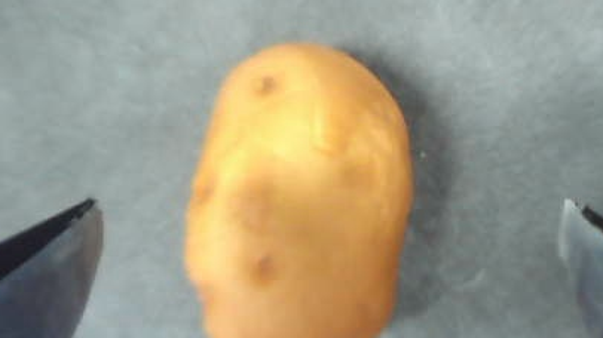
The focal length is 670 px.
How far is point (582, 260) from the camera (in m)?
0.126
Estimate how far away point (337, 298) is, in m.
0.172
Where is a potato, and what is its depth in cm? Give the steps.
Position in the image: (300, 209)
Edge pixels: (192, 194), (405, 231)
Apparent size = √((405 − 192)² + (231 − 194)²) = 216 px
True size ≈ 6.1 cm
Depth = focal length × true size / apparent size = 670 × 6.1 / 216 = 18.9 cm
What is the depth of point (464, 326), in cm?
21.4
